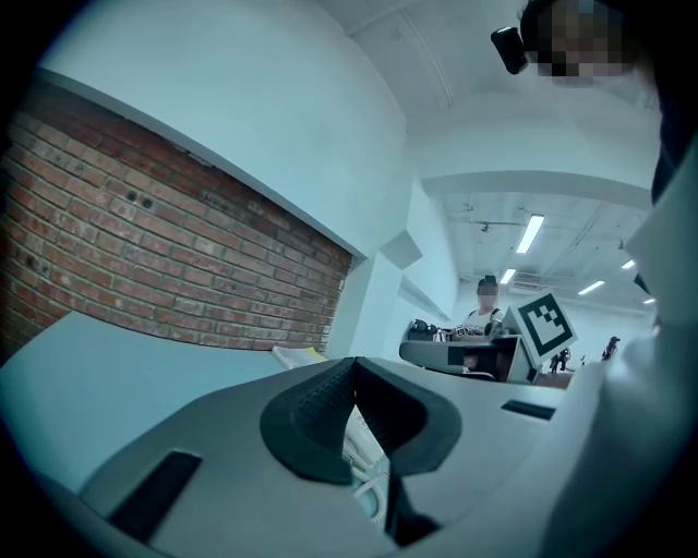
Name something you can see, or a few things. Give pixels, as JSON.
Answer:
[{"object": "white cord", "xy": [368, 481]}, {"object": "person", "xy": [485, 311]}]

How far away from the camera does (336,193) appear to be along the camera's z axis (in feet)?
2.526

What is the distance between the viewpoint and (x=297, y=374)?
0.082 metres

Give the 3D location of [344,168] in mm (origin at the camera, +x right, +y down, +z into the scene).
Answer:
(-36, -591, 785)

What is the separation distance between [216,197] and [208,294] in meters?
0.379

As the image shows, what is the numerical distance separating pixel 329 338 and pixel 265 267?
606 millimetres

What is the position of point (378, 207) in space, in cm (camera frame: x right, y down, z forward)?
(19.0, -48.0, 105.4)

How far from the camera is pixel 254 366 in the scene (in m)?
0.546

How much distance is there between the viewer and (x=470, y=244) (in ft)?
10.539

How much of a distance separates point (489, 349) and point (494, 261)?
510.8 cm

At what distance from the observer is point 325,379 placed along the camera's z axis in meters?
0.079

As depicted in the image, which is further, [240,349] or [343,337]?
[343,337]

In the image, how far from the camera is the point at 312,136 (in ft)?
2.006

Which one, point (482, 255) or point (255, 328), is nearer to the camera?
point (255, 328)

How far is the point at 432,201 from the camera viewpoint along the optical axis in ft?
6.838

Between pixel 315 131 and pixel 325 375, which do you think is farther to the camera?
pixel 315 131

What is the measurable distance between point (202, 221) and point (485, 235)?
4.139 meters

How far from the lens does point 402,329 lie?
199.0cm
